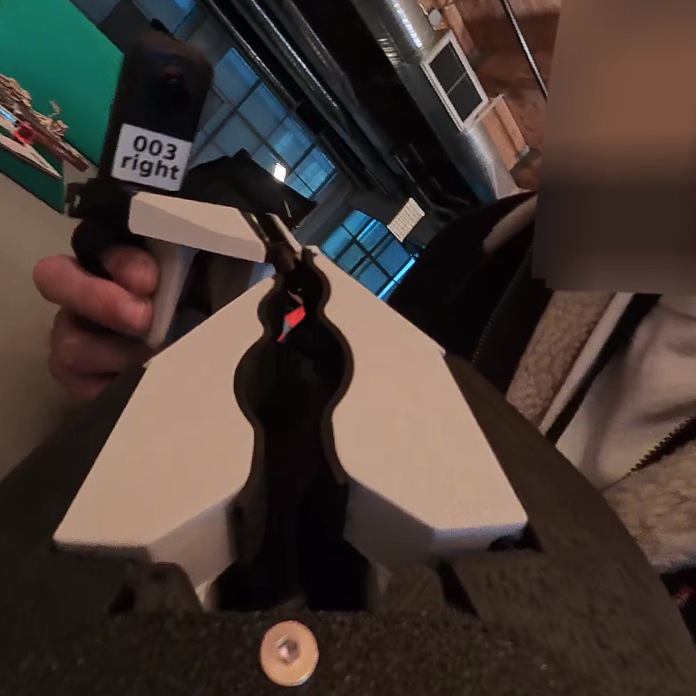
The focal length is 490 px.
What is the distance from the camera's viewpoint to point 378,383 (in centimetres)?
9.1

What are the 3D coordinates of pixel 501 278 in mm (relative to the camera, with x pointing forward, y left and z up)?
(355, -106, 51)

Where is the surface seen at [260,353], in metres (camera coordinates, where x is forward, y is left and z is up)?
(0.099, 0.019, -0.001)

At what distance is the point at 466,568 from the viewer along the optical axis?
0.065 meters

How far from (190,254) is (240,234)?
3.1 centimetres

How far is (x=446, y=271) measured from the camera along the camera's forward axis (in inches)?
14.60

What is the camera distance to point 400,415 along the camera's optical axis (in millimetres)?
85

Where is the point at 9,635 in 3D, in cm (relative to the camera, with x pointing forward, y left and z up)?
(5.3, 3.8, -3.2)

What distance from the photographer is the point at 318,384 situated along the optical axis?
33.1cm

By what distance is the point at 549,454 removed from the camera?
0.267 feet

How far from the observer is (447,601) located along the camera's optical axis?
0.063 m

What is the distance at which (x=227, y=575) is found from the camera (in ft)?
0.850

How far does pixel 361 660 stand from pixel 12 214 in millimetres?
582

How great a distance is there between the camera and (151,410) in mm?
82

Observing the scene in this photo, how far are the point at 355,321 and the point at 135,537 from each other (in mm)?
61
